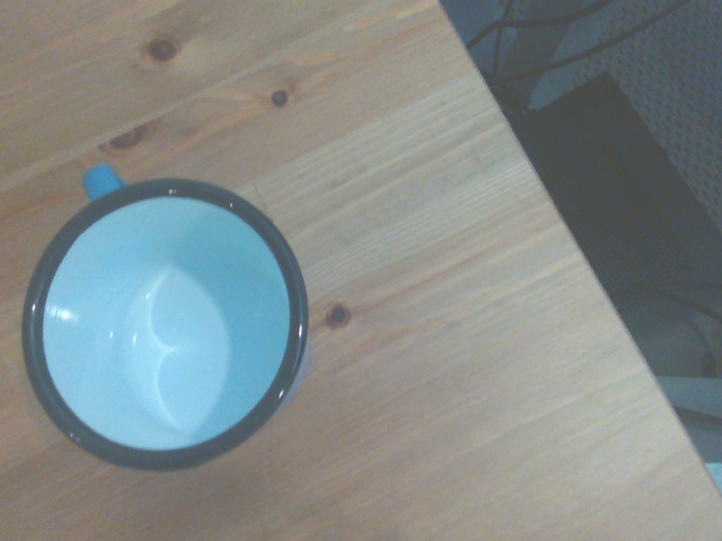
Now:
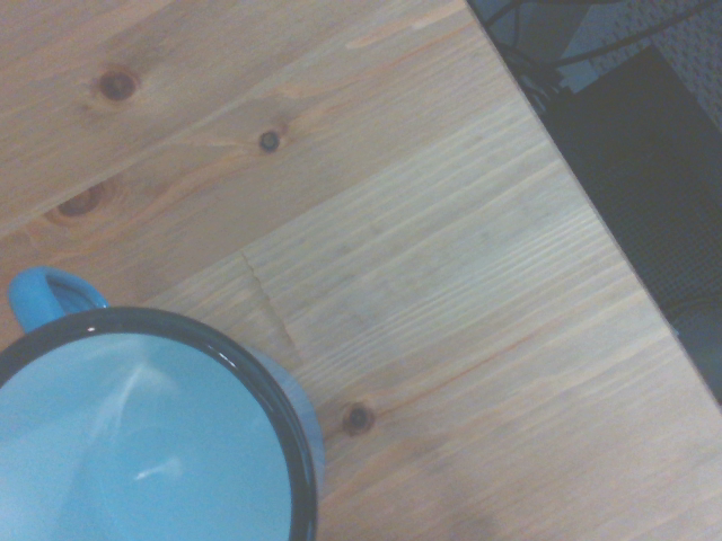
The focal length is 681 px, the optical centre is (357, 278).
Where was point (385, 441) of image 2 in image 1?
[358, 332]
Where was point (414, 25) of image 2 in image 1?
[397, 15]
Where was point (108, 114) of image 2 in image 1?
[153, 71]
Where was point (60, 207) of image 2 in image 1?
[111, 142]
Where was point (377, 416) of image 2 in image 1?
[353, 314]
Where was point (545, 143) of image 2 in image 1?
[493, 109]
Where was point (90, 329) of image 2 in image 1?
[151, 195]
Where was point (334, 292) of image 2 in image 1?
[324, 216]
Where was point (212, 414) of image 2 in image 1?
[233, 265]
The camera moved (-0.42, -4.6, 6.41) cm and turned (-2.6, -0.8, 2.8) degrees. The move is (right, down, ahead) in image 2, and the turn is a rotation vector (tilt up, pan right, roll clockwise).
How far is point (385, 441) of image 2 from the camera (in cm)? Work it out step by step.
Same point in image 1: (358, 332)
Lens distortion: small
Corrected for the turn = (358, 332) rotated by (2.6, 0.8, -2.8) degrees = (369, 301)
Disparity in y = 301 - 441 = -140 px
Pixels from centre = 301 - 278 = 23 px
Depth = (focal length × move down - pixels from centre × move ahead) / disparity = (681 × (-4.6) - 23 × 6.41) / (-140) = (-3132.6 - 147.43) / (-140) = -3280.03 / (-140) = 23.4 cm
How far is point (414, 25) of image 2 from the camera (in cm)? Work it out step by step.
Same point in image 1: (397, 15)
Lens distortion: small
Corrected for the turn = (397, 15) rotated by (2.6, 0.8, -2.8) degrees = (393, -23)
Disparity in y = -23 - 25 = -48 px
Pixels from centre = -23 - 278 = -301 px
Depth = (focal length × move down - pixels from centre × move ahead) / disparity = (681 × (-4.6) - (-301) × 6.41) / (-48) = (-3132.6 - (-1929.41)) / (-48) = -1203.19 / (-48) = 25.1 cm
